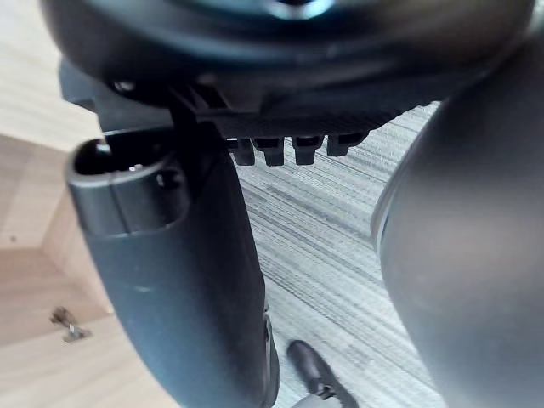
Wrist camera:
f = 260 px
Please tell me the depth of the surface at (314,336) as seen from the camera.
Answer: 22.9in
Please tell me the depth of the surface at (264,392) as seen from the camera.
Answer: 3.3in
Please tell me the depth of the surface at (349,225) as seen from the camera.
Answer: 22.7in
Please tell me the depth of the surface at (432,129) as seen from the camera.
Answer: 3.1in
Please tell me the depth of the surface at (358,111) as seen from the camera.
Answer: 2.4in
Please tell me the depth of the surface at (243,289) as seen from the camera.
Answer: 2.7in
